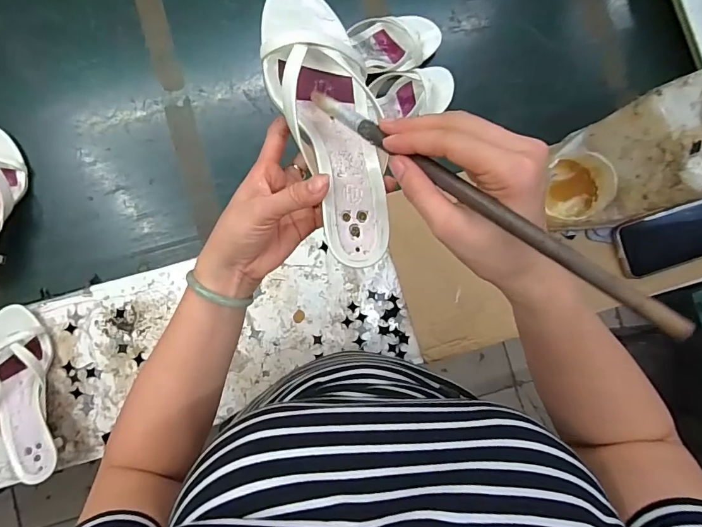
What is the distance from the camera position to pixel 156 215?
0.622 meters

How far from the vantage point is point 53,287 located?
59.3 cm

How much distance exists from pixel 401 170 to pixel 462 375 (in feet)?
3.780

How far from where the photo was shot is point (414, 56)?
2.112 feet

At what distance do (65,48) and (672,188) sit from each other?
837 mm

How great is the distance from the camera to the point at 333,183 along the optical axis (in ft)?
1.087

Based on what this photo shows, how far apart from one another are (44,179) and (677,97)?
81.8 cm

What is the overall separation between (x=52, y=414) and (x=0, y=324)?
13.7 cm

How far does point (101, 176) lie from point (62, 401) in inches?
12.67

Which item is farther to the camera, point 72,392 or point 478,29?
point 478,29

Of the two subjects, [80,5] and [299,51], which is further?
[80,5]

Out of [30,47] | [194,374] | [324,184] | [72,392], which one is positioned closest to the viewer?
[324,184]

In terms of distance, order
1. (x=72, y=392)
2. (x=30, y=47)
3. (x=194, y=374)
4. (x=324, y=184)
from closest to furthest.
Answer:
1. (x=324, y=184)
2. (x=194, y=374)
3. (x=72, y=392)
4. (x=30, y=47)

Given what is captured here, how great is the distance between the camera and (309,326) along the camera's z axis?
1.976 feet

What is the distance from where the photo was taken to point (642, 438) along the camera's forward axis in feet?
1.135

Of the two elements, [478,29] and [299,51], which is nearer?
[299,51]

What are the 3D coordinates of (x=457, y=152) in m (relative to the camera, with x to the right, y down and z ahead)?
(0.059, -0.063, 0.245)

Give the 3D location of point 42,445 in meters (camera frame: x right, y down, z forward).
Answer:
(-0.382, 0.225, 0.502)

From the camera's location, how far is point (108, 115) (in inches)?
24.17

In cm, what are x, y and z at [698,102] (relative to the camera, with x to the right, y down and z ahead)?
(37.4, -17.4, 48.8)

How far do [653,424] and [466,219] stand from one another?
239 mm

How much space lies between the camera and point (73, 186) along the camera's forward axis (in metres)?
0.606

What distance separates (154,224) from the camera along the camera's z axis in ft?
2.031
